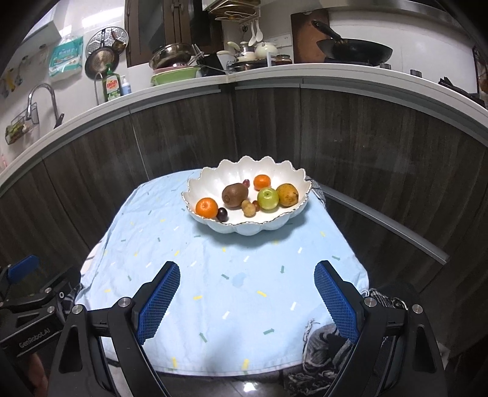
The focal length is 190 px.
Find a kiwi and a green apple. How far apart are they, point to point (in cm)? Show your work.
Kiwi: pixel (234, 193), depth ≈ 41.3 cm
Green apple: pixel (268, 199), depth ≈ 39.6 cm
Difference in the image plane ≈ 7.4 cm
Depth difference = 41.3 − 39.6 = 1.7 cm
Total distance = √(difference in the image plane² + depth difference²) = √(7.4² + 1.7²) = 7.6 cm
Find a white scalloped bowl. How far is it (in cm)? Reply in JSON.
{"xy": [212, 181], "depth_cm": 49.6}
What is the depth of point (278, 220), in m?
0.311
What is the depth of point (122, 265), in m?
0.321
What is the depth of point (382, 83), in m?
0.265
